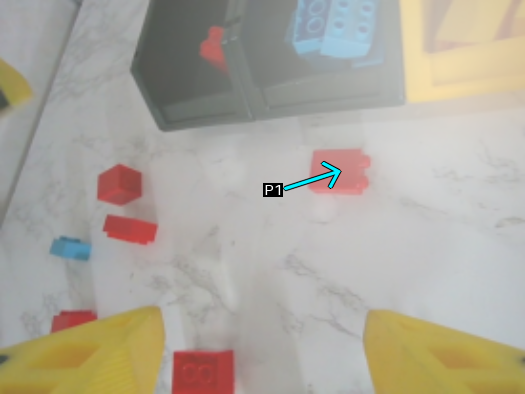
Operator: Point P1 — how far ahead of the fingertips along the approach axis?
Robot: About 15.8 centimeters.
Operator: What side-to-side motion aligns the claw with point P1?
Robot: 5.4 centimeters to the right.
